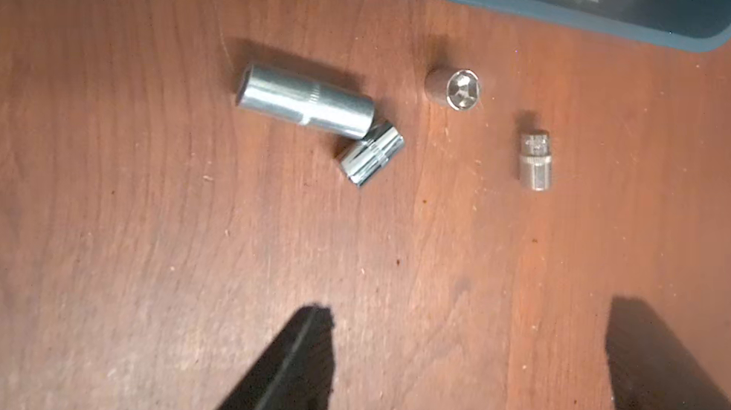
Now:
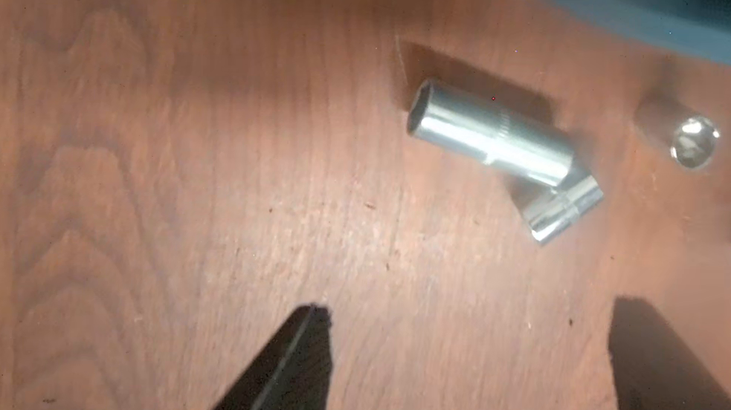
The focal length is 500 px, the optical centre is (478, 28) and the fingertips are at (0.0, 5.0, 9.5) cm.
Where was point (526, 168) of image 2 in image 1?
[338, 124]
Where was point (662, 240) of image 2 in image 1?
[461, 182]
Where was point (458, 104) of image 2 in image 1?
[276, 77]
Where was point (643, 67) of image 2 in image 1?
[425, 46]
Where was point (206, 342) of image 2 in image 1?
[50, 332]
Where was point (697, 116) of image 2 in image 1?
[465, 71]
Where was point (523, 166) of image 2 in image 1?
[334, 122]
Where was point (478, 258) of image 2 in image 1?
[310, 215]
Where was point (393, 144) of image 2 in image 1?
[225, 123]
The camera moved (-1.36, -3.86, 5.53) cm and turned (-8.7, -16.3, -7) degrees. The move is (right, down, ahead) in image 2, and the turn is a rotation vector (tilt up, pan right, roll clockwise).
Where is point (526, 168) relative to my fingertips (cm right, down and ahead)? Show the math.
Same point in image 1: (338, 124)
Lens distortion: small
Corrected for the turn = (338, 124) rotated by (8.7, 16.3, 7) degrees = (479, 36)
Parallax in y = 36 - 168 = -132 px
Pixels from centre = 36 - 28 = 8 px
Depth = (focal length × move down - pixels from centre × move ahead) / parallax = (500 × (-3.86) - 8 × 5.53) / (-132) = (-1930 - 44.24) / (-132) = -1974.24 / (-132) = 15.0 cm
Right of the camera ≈ 1.5 cm
Down from the camera ≈ 3.9 cm
Offset = (right, down, depth) - fingertips = (1.5, 3.9, 15.0) - (0.0, 5.0, 9.5) = (1.5, -1.1, 5.5) cm
Between the fingers? no
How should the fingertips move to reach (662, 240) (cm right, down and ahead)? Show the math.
Same point in image 1: (461, 182)
Lens distortion: small
Corrected for the turn = (461, 182) rotated by (8.7, 16.3, 7) degrees = (590, 110)
Parallax in y = 110 - 240 = -130 px
Pixels from centre = 110 - 28 = 82 px
Depth = (focal length × move down - pixels from centre × move ahead) / parallax = (500 × (-3.86) - 82 × 5.53) / (-130) = (-1930 - 453.46) / (-130) = -2383.46 / (-130) = 18.3 cm
Right of the camera ≈ 6.8 cm
Down from the camera ≈ 7.3 cm
Offset = (right, down, depth) - fingertips = (6.8, 7.3, 18.3) - (0.0, 5.0, 9.5) = (6.8, 2.3, 8.8) cm
Between the fingers? no
